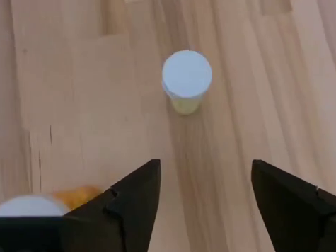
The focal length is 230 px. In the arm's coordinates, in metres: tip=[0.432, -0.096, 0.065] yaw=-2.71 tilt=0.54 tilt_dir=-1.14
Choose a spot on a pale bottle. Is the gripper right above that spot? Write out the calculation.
Pale bottle: at (186, 73)
Going straight down, the gripper lands at: (201, 169)
Gap right in the image ~ -0.011 m
Gap up in the image ~ 0.049 m
Image right, in the arm's axes = (cos(yaw), sin(yaw)) = (cos(-2.71), sin(-2.71)) = (-0.908, -0.418)
Image up, in the arm's axes = (-sin(yaw), cos(yaw)) = (0.418, -0.908)
Move = gap right * image right + gap up * image up = -0.011 * (-0.908, -0.418) + 0.049 * (0.418, -0.908) = (0.030, -0.040) m
Target = tip + move = (0.432, -0.096) + (0.030, -0.040) = (0.462, -0.136) m
Length of the move = sqrt(0.030**2 + (-0.040)**2) = 0.050 m
Lined up (within 0.02 m)? 0.050 >= 0.02, so no
